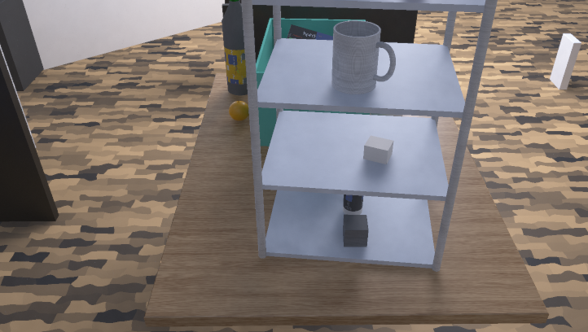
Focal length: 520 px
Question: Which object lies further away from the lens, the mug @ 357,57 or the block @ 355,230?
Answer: The block.

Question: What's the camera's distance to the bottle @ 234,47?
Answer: 62.7 inches.

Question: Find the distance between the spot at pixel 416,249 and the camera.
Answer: 42.9 inches.

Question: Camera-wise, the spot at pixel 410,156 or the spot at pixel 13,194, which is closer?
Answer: The spot at pixel 410,156.

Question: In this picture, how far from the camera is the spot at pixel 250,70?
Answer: 33.2 inches.

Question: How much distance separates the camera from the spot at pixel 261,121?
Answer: 54.9 inches.

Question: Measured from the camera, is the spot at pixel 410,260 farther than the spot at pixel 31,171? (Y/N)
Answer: N.

